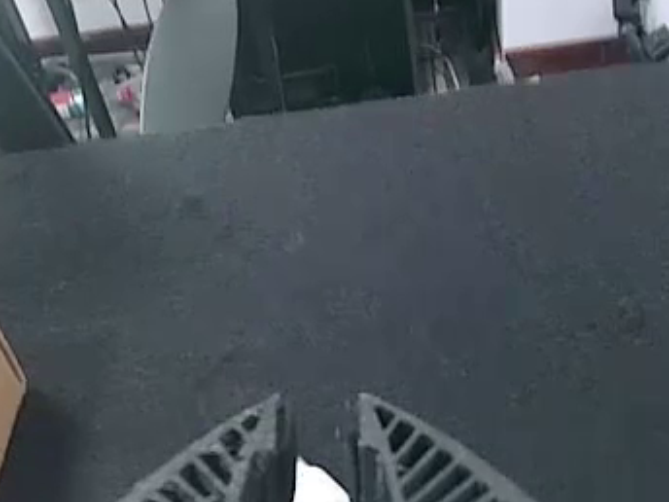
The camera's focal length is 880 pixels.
Can you measure the spot at [510, 464] to the spot at [92, 273] (millimetres)?
192
Can you measure the spot at [59, 395] to the spot at [413, 183] (millimetres)?
166
Can you measure the spot at [516, 224] to the spot at [529, 28] (millimetres)?
1206
Depth comparison between the spot at [413, 183] and the spot at [59, 395]: which is farther?
spot at [413, 183]
